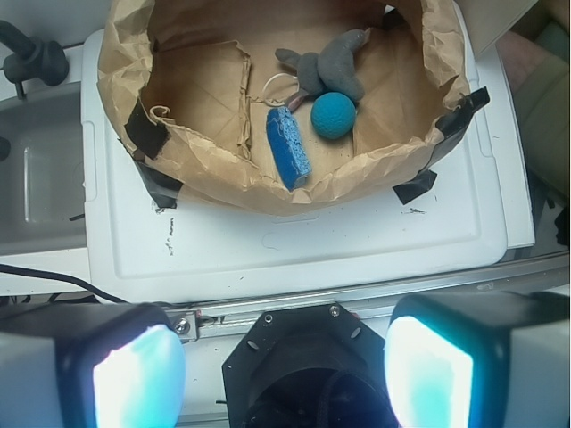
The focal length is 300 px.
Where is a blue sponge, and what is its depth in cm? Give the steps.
Pixel: (294, 168)
Endpoints: (273, 152), (301, 143)
Apparent size = √((301 - 273)² + (152 - 143)²) = 29 px
Physical size ≈ 2.7 cm
Distance from the camera = focal length × physical size / apparent size = 300 × 2.7 / 29 = 27.9 cm
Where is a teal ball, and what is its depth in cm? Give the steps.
Pixel: (334, 111)
Endpoints: (333, 93), (333, 138)
Apparent size = 138 - 93 = 45 px
Physical size ≈ 3.9 cm
Distance from the camera = focal length × physical size / apparent size = 300 × 3.9 / 45 = 26.0 cm
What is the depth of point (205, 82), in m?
0.286
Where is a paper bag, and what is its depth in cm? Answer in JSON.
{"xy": [187, 66], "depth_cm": 28.7}
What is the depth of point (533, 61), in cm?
37.7
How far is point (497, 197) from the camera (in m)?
0.272
